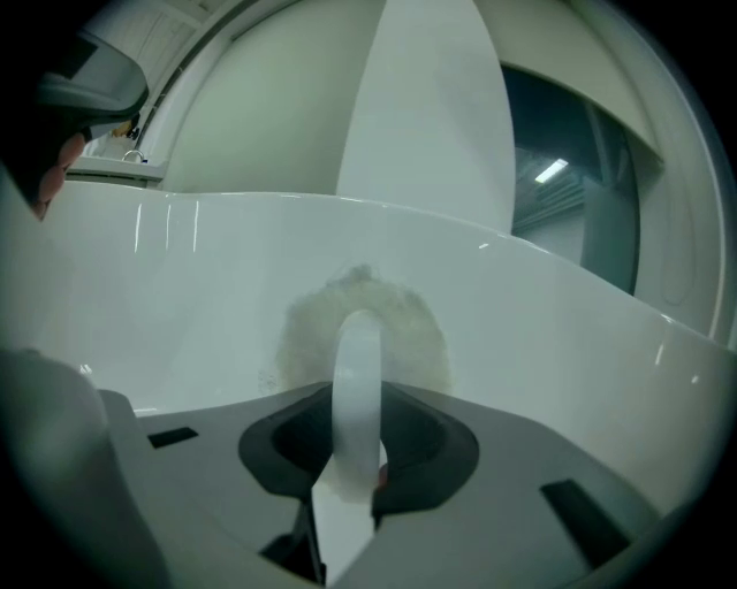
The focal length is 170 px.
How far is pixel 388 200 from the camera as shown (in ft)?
0.58

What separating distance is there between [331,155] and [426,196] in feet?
1.12

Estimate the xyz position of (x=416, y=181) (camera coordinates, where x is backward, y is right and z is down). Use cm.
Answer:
(-16.9, 5.4, -13.2)

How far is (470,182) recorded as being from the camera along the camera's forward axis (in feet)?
0.51

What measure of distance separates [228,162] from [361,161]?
0.64m

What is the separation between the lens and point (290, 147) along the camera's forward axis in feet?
1.22

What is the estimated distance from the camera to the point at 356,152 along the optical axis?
0.587 ft

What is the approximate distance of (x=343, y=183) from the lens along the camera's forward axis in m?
0.19

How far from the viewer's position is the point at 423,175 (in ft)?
0.55

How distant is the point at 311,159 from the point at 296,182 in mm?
73

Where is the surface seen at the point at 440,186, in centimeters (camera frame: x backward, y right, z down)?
(-16.4, 7.9, -12.3)

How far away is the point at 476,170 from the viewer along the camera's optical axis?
152 millimetres

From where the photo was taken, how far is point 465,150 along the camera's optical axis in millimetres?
151

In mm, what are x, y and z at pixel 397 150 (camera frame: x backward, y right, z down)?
(-168, 35, -177)

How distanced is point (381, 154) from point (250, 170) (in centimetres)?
50.0

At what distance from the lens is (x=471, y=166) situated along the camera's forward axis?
15.3cm

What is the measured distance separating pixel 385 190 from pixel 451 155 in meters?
0.09
